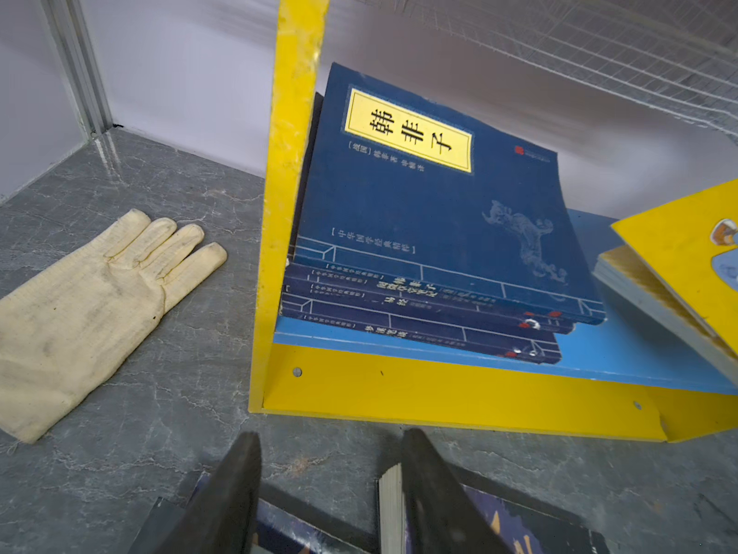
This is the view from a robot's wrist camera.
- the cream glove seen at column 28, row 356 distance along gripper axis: 15.8 centimetres
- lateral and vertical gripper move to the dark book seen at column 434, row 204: Right 7.1 centimetres; up 3.7 centimetres
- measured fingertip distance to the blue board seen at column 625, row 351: 29.0 centimetres
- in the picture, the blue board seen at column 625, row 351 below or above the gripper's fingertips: Above
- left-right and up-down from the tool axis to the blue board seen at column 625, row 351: Right 24.5 centimetres; down 7.7 centimetres
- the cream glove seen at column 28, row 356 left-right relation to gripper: Left
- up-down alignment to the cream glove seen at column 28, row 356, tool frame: Down 9.8 centimetres
